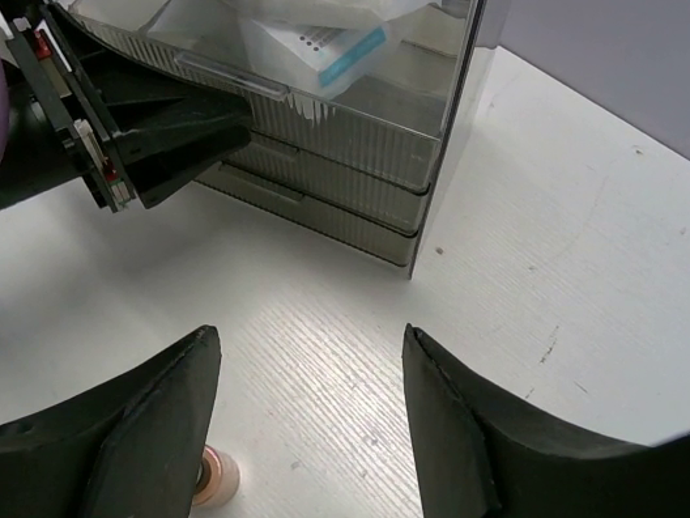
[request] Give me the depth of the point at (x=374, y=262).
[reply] 41.1 centimetres
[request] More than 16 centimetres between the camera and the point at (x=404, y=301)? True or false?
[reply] true
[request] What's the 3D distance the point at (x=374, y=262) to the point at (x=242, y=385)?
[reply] 13.9 centimetres
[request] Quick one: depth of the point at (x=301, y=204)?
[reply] 38.7 centimetres
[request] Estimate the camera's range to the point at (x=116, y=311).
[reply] 39.3 centimetres
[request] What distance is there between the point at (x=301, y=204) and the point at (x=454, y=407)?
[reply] 30.9 centimetres
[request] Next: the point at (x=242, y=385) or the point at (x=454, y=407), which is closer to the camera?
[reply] the point at (x=454, y=407)
